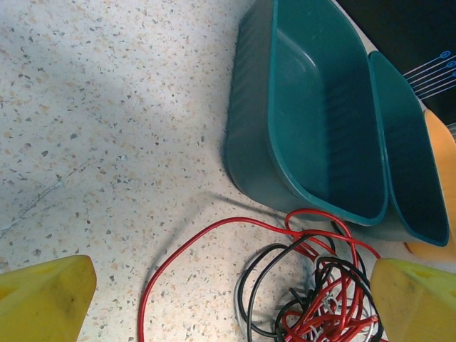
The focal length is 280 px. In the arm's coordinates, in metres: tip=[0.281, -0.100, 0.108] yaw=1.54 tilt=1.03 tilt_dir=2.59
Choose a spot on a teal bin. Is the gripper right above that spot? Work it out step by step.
Teal bin: pixel (303, 147)
Going straight down, the gripper lands at: (127, 273)
Error right in the image: about 0.173 m
Error up in the image: about 0.133 m
Image right, in the arm's axes = (cos(yaw), sin(yaw)) = (cos(1.54), sin(1.54)) = (0.031, 1.000)
Image up, in the arm's axes = (-sin(yaw), cos(yaw)) = (-1.000, 0.031)
Move = error right * image right + error up * image up = 0.173 * (0.031, 1.000) + 0.133 * (-1.000, 0.031) = (-0.128, 0.177) m
New position = tip + move = (0.281, -0.100) + (-0.128, 0.177) = (0.153, 0.077) m
Length of the move = sqrt((-0.128)^2 + 0.177^2) = 0.218 m
Lined up (within 0.02 m)? 0.218 >= 0.02, so no
